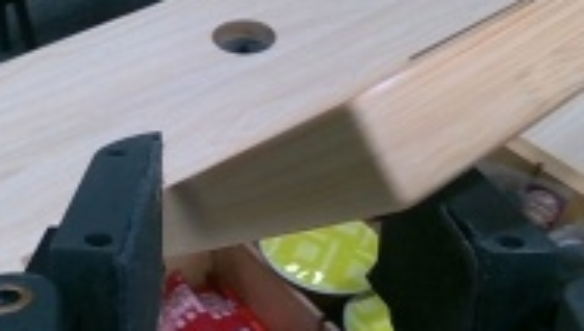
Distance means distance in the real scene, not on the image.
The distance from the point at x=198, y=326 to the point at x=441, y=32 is 36.1 centimeters.
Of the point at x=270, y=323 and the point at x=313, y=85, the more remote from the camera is the point at x=313, y=85.
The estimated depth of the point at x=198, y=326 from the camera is 27.0 centimeters.
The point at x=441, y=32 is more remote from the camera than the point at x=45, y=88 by 8.3 centimeters.
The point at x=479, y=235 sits 7.7 centimeters from the camera.
